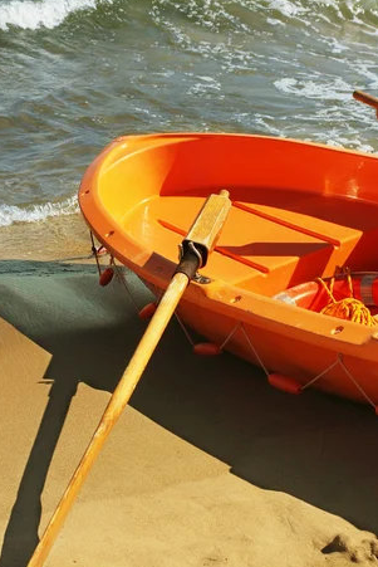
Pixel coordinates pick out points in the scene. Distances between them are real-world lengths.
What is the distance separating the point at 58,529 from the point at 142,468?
2.76 feet

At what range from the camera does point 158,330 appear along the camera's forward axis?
3801mm

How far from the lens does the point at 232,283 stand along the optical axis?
15.8 ft

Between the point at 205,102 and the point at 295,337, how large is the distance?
203 inches

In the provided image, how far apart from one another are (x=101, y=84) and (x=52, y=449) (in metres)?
5.48

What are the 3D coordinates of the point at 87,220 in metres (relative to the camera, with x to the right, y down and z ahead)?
(-0.51, -0.31, 4.87)

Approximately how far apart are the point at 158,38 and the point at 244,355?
6.62m

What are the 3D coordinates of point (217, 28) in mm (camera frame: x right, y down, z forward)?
(326, -2874, 10953)

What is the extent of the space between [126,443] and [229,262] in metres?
1.25

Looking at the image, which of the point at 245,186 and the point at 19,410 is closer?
the point at 19,410

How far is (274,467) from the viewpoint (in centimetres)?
408

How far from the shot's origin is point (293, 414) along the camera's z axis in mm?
4412

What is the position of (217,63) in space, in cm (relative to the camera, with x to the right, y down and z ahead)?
(29, -223, 985)

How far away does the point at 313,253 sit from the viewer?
16.9ft

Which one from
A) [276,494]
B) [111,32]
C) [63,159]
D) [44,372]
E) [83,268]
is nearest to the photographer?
[276,494]

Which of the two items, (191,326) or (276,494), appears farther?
(191,326)

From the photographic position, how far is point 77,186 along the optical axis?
696cm

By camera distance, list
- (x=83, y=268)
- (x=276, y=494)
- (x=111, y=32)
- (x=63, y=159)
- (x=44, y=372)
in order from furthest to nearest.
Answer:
(x=111, y=32) > (x=63, y=159) > (x=83, y=268) > (x=44, y=372) > (x=276, y=494)

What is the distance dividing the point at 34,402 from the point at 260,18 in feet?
26.0

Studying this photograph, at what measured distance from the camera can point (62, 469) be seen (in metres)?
4.01

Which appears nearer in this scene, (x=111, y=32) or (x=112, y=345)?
(x=112, y=345)

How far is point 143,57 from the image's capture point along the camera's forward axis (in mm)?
9901

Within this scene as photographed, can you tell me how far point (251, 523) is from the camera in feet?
12.2
